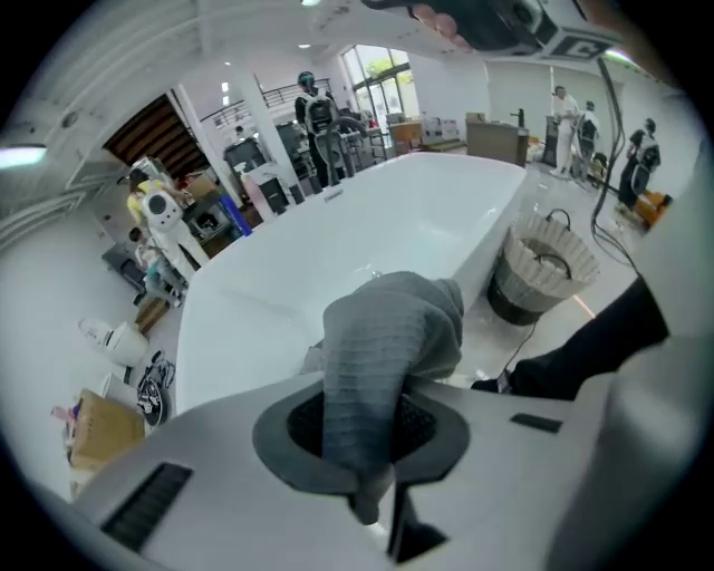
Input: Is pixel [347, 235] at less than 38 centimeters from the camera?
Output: No.
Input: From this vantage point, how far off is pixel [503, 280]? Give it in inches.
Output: Roughly 23.6 inches.
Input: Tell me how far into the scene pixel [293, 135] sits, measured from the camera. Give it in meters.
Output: Roughly 2.136 meters.
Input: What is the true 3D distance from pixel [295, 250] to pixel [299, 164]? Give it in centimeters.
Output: Roughly 275.3 centimeters.
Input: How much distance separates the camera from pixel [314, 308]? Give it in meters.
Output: Roughly 0.855 meters.
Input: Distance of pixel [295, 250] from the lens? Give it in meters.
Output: Roughly 0.730 meters.
